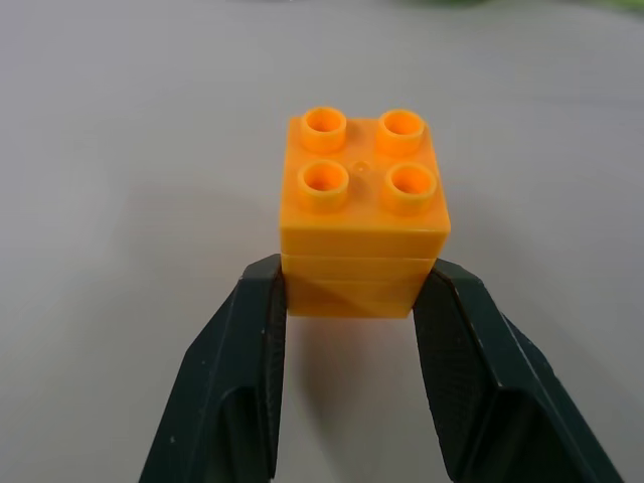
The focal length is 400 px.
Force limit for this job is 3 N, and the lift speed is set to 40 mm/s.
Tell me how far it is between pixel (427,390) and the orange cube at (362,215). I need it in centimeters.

Around 3.9 centimeters.

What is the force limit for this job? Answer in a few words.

3 N

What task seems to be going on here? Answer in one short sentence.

The gripper is grasping an orange toy brick.

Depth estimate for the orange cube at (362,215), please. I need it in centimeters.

About 7.6 centimeters.

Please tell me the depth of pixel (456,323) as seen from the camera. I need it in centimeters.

Roughly 7.1 centimeters.

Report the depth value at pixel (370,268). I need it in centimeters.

I'd say 8.4 centimeters.

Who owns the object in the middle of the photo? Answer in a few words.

Can't tell from the photo.

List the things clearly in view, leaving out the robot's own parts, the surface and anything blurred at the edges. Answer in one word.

Brick

